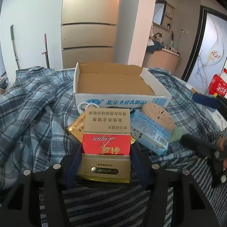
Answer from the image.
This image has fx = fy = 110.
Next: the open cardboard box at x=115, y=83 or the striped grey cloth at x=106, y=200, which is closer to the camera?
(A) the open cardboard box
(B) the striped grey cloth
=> (B) the striped grey cloth
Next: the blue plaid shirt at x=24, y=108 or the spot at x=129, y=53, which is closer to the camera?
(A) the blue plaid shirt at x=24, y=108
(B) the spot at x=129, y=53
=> (A) the blue plaid shirt at x=24, y=108
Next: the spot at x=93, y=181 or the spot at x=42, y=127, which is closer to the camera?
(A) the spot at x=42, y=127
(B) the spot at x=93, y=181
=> (B) the spot at x=93, y=181
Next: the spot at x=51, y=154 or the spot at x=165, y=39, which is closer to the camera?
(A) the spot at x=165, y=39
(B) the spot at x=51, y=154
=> (B) the spot at x=51, y=154
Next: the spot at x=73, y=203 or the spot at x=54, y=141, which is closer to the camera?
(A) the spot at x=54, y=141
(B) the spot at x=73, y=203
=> (B) the spot at x=73, y=203
